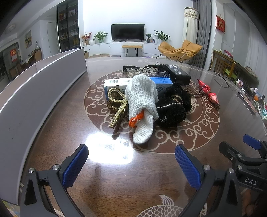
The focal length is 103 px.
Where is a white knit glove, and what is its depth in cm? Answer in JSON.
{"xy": [142, 103], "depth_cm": 14.0}
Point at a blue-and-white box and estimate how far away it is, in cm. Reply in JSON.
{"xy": [117, 85], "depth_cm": 18.7}
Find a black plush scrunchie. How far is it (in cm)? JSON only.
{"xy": [172, 110], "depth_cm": 15.5}
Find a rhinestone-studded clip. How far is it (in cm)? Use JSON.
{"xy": [142, 71], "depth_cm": 22.0}
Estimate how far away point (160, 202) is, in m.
0.090
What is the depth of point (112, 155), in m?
0.138
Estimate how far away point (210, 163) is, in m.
0.118
